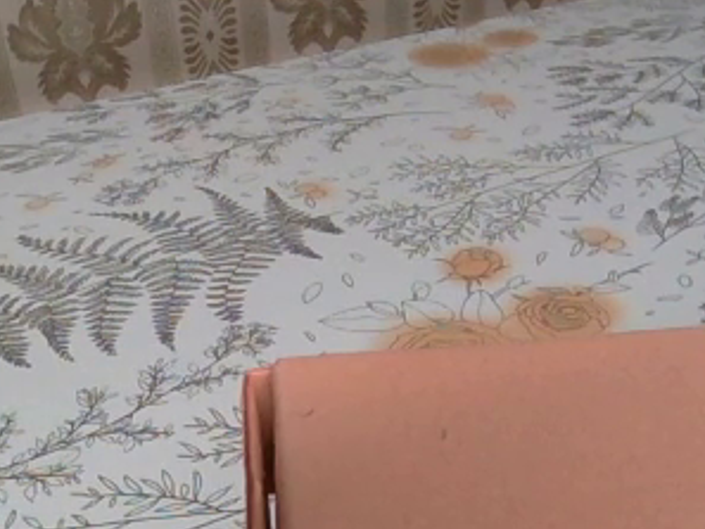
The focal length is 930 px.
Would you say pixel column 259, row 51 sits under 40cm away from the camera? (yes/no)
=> No.
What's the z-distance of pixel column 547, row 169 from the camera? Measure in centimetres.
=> 37.6cm.
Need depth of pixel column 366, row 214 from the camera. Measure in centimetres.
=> 34.6cm.
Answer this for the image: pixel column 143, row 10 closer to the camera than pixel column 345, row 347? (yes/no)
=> No.
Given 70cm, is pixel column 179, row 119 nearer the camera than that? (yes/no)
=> Yes.
